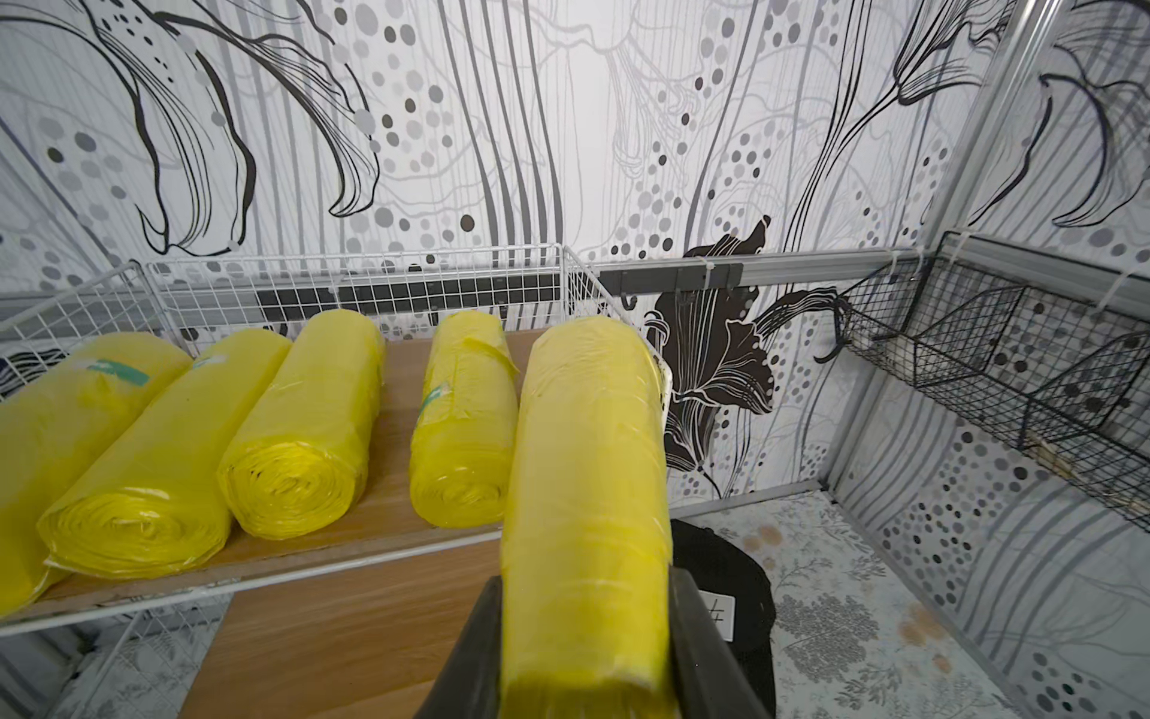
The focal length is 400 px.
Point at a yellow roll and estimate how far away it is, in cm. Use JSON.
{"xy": [584, 560], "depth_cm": 7.9}
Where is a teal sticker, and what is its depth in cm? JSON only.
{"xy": [126, 372], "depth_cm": 20.4}
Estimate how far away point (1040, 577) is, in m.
0.507
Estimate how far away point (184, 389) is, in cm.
19.4
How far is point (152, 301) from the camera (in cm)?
38.1
